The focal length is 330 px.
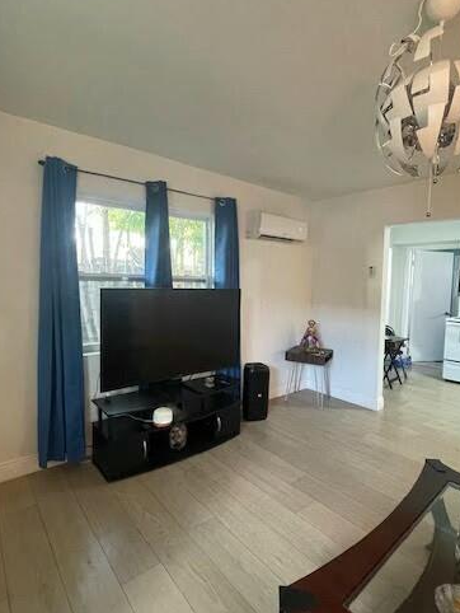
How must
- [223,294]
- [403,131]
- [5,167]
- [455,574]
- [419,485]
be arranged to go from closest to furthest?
[403,131]
[455,574]
[419,485]
[5,167]
[223,294]

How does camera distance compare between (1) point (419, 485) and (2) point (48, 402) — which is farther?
(2) point (48, 402)

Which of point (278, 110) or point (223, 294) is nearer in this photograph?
point (278, 110)

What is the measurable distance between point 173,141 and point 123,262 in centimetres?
105

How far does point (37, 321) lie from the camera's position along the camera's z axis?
2.43 metres

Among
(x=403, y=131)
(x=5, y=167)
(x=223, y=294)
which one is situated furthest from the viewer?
(x=223, y=294)

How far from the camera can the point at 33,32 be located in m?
1.51

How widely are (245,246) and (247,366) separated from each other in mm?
1299

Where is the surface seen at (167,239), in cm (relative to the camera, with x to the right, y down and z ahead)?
(-52, -57, 281)

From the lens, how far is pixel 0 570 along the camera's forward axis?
1647 millimetres

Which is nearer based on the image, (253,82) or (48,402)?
(253,82)

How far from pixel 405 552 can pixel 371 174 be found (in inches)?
117

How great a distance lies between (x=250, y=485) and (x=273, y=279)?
2255 mm

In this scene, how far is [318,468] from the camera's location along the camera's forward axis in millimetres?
2452

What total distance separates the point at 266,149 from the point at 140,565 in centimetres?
284

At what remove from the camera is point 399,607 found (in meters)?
1.10

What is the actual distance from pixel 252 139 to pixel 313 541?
266 cm

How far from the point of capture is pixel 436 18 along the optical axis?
122cm

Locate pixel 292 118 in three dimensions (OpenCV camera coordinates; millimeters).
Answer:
(416, -1218, 2098)

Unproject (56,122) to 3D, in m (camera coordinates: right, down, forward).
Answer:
(-1.20, -1.28, 2.36)

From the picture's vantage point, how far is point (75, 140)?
250 cm

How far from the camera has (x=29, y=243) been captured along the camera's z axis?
2.38 meters

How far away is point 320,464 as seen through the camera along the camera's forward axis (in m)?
2.50
